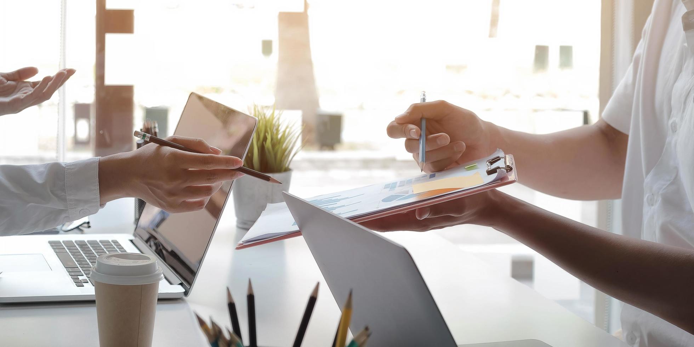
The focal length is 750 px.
Straight-line distance, the red binder at (421, 204) to the silver pencil at (422, 136): 253 mm.
Between the document with graph at (388, 197) and the silver pencil at (422, 136), the object deeper in the scene is the silver pencil.
The black pencil at (189, 150) and the red binder differ in depth, and the closer of them is the red binder.
The camera depth at the spot at (24, 209) is 882 mm.
The real-world distance between the document with graph at (388, 197) and the black pencil at (189, 150) is approximately 247 mm.
The spot at (438, 118) has a depth from the camera of 1029 mm.
From the viewpoint of this photo, the spot at (418, 129) is 966 mm away.
From where the picture was taken, the spot at (572, 190) is about 1219 mm away.
